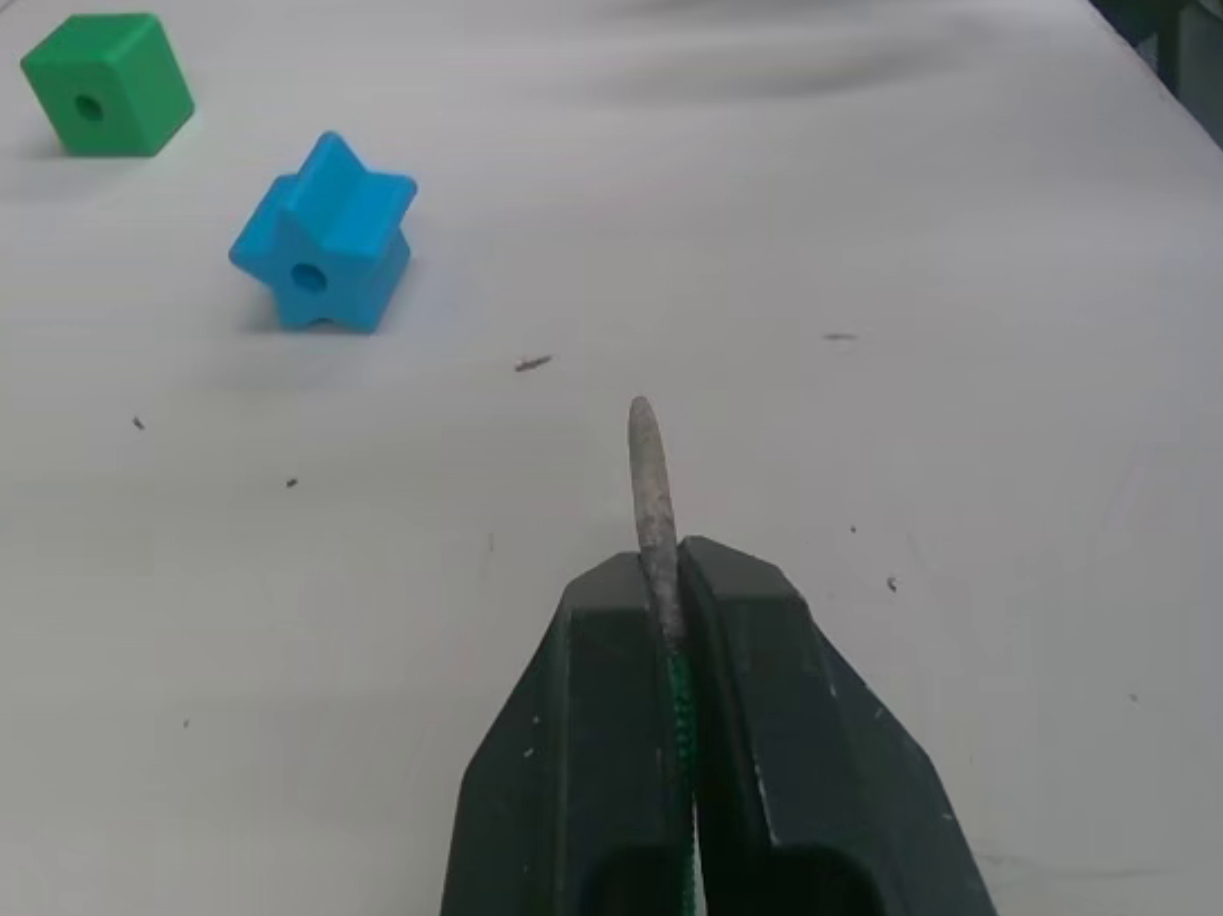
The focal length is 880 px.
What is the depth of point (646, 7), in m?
0.287
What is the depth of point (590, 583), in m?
0.086
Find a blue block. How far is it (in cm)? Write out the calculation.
Location: (323, 240)
Opposite edges: (282, 324), (371, 173)
Size in the image = √((371 - 282)² + (324 - 173)²) = 175 px
Real size ≈ 3.7 cm
Distance from the camera = focal length × real size / size in the image = 880 × 3.7 / 175 = 18.6 cm
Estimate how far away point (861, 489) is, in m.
0.148
